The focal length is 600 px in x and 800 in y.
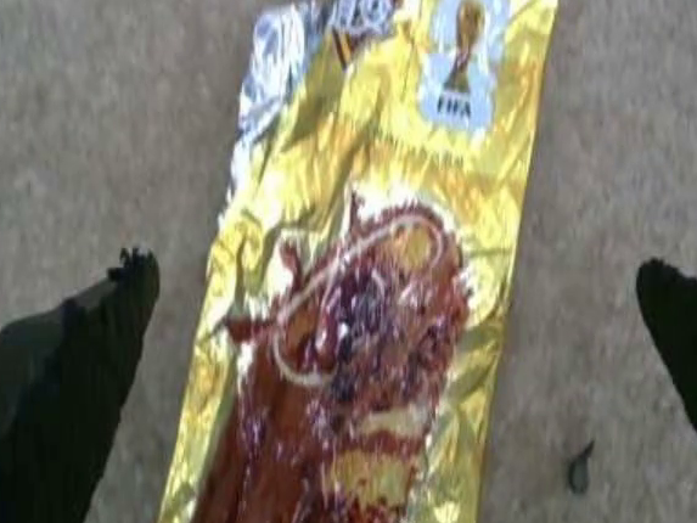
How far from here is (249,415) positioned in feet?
0.432

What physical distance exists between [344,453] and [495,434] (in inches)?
1.69

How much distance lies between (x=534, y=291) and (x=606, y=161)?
4.0 cm

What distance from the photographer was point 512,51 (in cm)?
15.3

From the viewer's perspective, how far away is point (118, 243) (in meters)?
0.143

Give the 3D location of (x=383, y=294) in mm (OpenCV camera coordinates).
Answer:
(8, 6, 140)

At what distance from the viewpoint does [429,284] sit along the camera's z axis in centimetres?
14.2

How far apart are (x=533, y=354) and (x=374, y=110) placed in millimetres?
64

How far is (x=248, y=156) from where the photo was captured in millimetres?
143

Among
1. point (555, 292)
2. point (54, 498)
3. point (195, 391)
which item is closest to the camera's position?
point (54, 498)

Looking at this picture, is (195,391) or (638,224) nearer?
(195,391)

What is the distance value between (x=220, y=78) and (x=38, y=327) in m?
0.079

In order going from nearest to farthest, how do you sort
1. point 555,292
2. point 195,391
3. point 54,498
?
point 54,498, point 195,391, point 555,292

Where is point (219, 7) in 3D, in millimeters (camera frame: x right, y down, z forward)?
(-34, -50, 159)

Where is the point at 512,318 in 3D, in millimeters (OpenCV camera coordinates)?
(44, 12, 159)

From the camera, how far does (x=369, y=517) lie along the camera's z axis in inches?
5.14

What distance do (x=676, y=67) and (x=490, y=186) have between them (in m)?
0.084

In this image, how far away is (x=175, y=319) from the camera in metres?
0.142

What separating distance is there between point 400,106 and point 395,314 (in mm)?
39

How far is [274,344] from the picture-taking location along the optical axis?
13.5 centimetres

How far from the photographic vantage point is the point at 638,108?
17.9cm

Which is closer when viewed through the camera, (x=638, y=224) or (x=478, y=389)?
(x=478, y=389)
